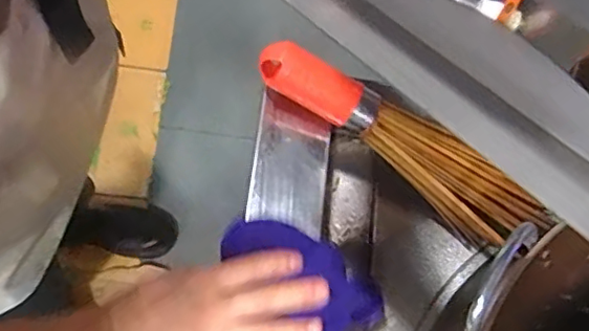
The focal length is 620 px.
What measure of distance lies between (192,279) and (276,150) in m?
0.145

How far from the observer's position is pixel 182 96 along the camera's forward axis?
1471mm

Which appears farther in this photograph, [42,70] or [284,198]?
[284,198]

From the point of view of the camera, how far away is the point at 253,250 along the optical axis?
523mm

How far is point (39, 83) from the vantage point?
1.506 feet

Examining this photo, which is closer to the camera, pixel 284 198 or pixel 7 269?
pixel 284 198

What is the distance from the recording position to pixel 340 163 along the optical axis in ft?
2.190

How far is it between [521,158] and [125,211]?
118.3 centimetres

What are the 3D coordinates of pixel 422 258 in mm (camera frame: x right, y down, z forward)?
(128, 93, 621)

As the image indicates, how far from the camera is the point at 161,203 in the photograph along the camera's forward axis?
1.379m

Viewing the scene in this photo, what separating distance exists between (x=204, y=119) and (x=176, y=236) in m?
0.284

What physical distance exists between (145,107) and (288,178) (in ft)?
3.135

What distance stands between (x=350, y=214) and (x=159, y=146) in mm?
867

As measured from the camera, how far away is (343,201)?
2.121ft

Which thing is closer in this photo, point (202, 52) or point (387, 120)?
point (387, 120)

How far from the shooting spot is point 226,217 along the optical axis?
4.543 feet

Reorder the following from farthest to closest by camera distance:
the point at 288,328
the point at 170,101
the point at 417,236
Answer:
1. the point at 170,101
2. the point at 417,236
3. the point at 288,328

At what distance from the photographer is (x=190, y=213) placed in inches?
54.22

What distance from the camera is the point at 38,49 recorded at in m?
0.446

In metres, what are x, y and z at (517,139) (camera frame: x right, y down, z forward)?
(0.096, -0.011, 0.267)

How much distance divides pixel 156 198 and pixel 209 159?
0.147 metres

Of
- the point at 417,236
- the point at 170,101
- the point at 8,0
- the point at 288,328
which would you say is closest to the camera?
the point at 8,0

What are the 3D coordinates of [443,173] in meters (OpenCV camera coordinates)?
(0.137, 0.007, 0.572)
